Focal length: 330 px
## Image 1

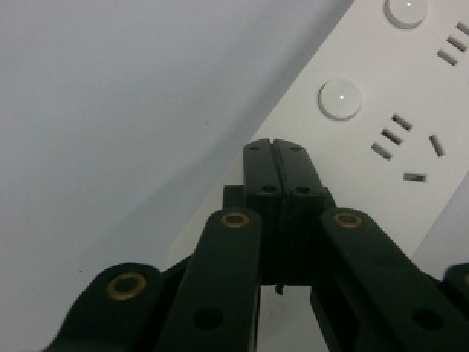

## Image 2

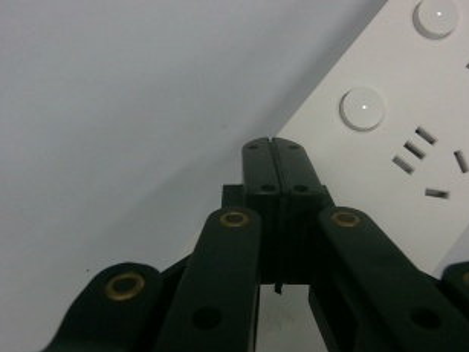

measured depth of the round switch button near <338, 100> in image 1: 115 mm.
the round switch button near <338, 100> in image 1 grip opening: 15 mm.
